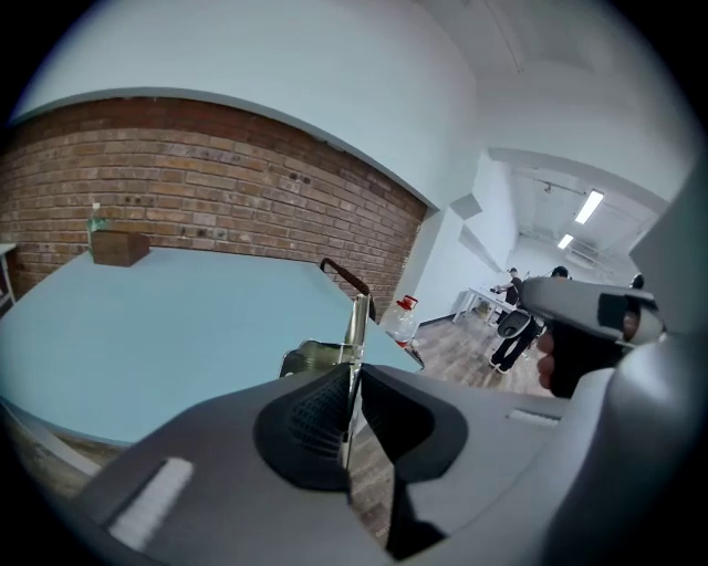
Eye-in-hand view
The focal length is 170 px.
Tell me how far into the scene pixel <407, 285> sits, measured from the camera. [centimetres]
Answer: 150.4 cm
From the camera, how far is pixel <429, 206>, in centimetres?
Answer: 125.0 cm
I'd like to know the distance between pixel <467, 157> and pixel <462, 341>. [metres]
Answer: 2.536 m
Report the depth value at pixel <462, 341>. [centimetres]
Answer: 235.0 cm
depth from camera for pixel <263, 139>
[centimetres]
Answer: 56.4 cm
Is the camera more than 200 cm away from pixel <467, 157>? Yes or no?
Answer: no
